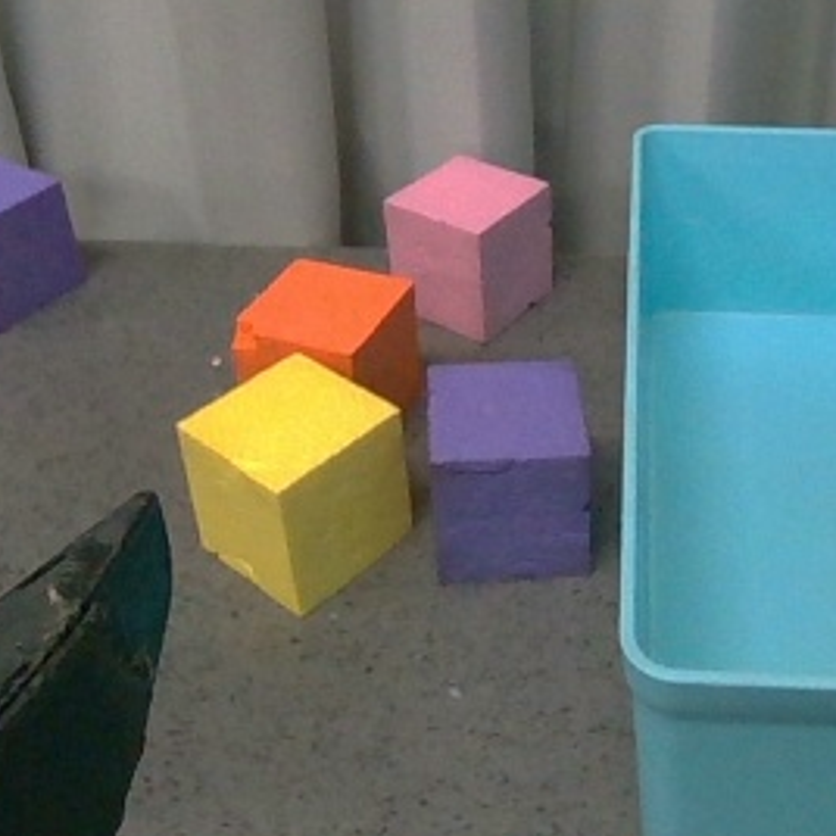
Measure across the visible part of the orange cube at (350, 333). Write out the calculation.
Physical size ≈ 7.6 cm
Edge pixels: (242, 312), (417, 346)
Size in pixels = sqrt((417 - 242)^2 + (346 - 312)^2) = 178 px
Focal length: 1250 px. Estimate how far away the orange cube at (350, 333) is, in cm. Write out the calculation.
Depth = focal length * physical size / size in pixels = 1250 * 7.6 / 178 = 53.4 cm
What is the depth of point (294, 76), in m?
0.671
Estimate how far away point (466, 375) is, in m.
0.484
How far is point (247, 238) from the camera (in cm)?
71.4
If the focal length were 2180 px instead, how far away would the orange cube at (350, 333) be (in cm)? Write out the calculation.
Depth = focal length * physical size / size in pixels = 2180 * 7.6 / 178 = 93.1 cm
